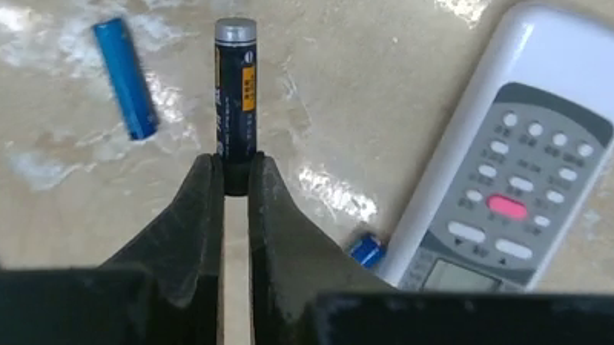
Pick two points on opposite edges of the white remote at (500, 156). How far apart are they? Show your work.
Real size ≈ 5.4 cm
Endpoints: (447, 129), (583, 199)
Apparent size = √((583 − 447)² + (199 − 129)²) = 153 px
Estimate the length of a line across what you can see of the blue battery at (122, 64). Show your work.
Real size ≈ 4.2 cm
Endpoints: (107, 20), (147, 136)
Apparent size = √((147 − 107)² + (136 − 20)²) = 123 px
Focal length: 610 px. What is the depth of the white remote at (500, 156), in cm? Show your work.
Depth = focal length × real size / apparent size = 610 × 5.4 / 153 = 21.5 cm
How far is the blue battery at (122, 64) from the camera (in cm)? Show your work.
Depth = focal length × real size / apparent size = 610 × 4.2 / 123 = 20.8 cm
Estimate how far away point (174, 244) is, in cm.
8.8
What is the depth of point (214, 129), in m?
0.220
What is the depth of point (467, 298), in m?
0.033
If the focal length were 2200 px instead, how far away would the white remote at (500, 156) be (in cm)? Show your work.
Depth = focal length × real size / apparent size = 2200 × 5.4 / 153 = 77.6 cm
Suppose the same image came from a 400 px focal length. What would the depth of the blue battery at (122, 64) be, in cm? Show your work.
Depth = focal length × real size / apparent size = 400 × 4.2 / 123 = 13.7 cm
